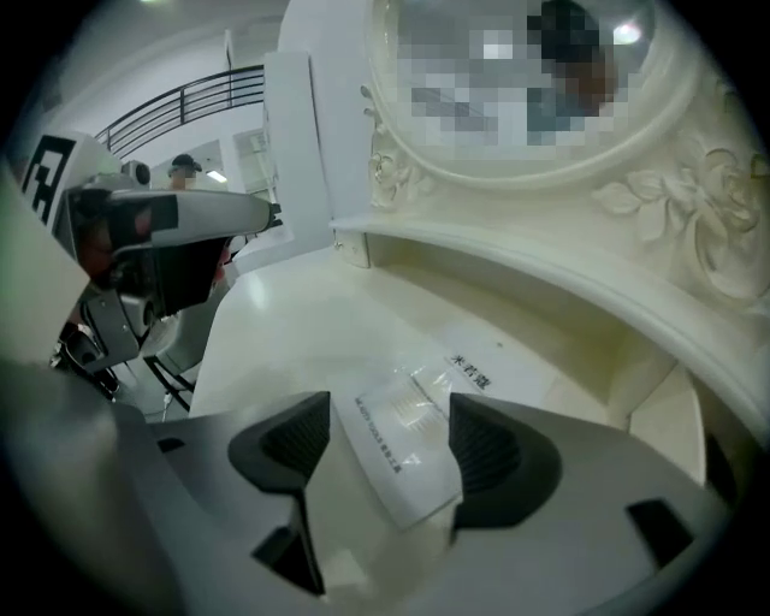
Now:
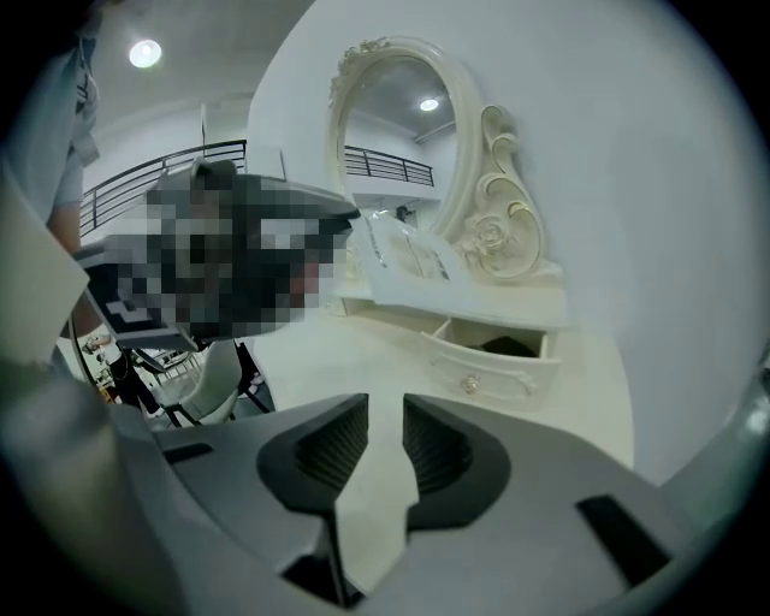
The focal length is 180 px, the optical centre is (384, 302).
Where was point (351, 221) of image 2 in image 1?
moved
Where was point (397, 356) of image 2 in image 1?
hidden
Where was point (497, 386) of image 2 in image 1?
out of view
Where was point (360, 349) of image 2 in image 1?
[385, 366]
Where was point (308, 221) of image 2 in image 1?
moved
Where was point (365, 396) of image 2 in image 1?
on the gripper
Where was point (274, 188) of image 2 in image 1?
moved
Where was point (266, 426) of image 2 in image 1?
on the gripper
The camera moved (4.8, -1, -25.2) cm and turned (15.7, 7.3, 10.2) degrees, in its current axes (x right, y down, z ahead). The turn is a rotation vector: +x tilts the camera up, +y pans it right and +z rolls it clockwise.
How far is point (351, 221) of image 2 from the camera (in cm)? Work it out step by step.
Match in image 1: it moved, so can't triangulate
Depth ~ 13.4 cm
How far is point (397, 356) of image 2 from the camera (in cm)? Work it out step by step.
Match in image 1: hidden, so can't triangulate
Depth ~ 32.7 cm
